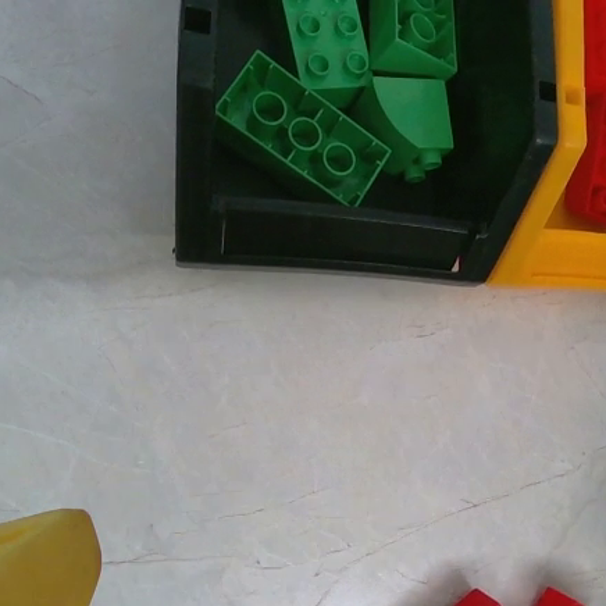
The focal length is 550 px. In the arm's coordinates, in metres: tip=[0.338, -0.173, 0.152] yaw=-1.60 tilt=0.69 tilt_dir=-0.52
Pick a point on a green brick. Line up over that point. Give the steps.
Green brick: pixel (327, 38)
Going straight down, the gripper lands at: (249, 469)
Error right in the image ≈ 0.022 m
Error up in the image ≈ 0.171 m
Image right, in the arm's axes = (cos(yaw), sin(yaw)) = (cos(-1.60), sin(-1.60)) = (-0.029, -1.000)
Image up, in the arm's axes = (-sin(yaw), cos(yaw)) = (1.000, -0.029)
Move = error right × image right + error up × image up = 0.022 × (-0.029, -1.000) + 0.171 × (1.000, -0.029) = (0.170, -0.027) m
Goal = tip + move = (0.338, -0.173) + (0.170, -0.027) = (0.508, -0.200) m
Distance to move = √(0.170² + (-0.027)²) = 0.172 m
Lined up before moving (within 0.02 m)? 0.172 ≥ 0.02, so no
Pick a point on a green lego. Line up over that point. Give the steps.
Green lego: pixel (278, 124)
Going straight down, the gripper lands at: (249, 469)
Error right in the image ≈ 0.003 m
Error up in the image ≈ 0.129 m
Image right, in the arm's axes = (cos(yaw), sin(yaw)) = (cos(-1.60), sin(-1.60)) = (-0.029, -1.000)
Image up, in the arm's axes = (-sin(yaw), cos(yaw)) = (1.000, -0.029)
Move = error right × image right + error up × image up = 0.003 × (-0.029, -1.000) + 0.129 × (1.000, -0.029) = (0.129, -0.007) m
Goal = tip + move = (0.338, -0.173) + (0.129, -0.007) = (0.467, -0.180) m
Distance to move = √(0.129² + (-0.007)²) = 0.129 m
Lined up before moving (within 0.02 m)? 0.129 ≥ 0.02, so no
